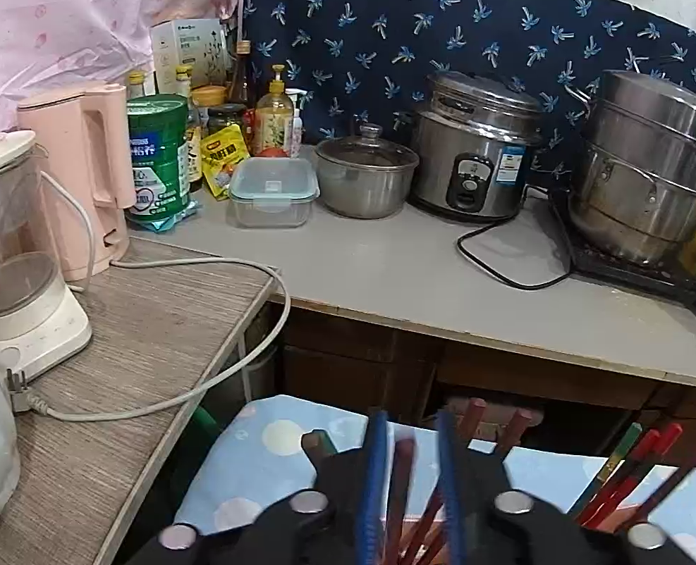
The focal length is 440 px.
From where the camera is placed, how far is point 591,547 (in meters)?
0.059

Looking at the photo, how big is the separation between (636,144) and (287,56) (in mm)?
828

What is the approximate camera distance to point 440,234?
0.749 meters

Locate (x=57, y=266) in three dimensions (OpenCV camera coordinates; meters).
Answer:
(-0.347, -0.023, 0.430)

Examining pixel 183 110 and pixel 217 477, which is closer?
pixel 217 477

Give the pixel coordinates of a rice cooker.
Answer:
[474, 159]

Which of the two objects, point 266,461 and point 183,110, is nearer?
point 266,461

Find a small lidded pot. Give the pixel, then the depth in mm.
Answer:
(365,177), 724 mm

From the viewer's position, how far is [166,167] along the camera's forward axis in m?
0.626

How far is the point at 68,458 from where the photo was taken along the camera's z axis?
0.982 feet

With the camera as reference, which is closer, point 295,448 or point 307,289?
point 295,448

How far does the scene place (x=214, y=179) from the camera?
2.675 feet

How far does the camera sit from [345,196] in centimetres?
75.3

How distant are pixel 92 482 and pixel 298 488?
19.2cm

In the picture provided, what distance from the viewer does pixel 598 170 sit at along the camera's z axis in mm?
634

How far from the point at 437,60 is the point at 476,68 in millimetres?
90

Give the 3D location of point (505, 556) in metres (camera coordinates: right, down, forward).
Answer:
(0.026, 0.049, 0.062)

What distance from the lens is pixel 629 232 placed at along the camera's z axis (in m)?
0.618

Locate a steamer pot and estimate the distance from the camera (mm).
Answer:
[651, 166], 547 mm

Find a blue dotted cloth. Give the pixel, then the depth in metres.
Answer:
(270,462), 0.397 metres

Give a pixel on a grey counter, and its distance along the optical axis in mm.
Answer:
(425, 279), 626 mm

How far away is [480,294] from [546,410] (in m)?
0.661

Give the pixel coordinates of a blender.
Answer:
(16,251)
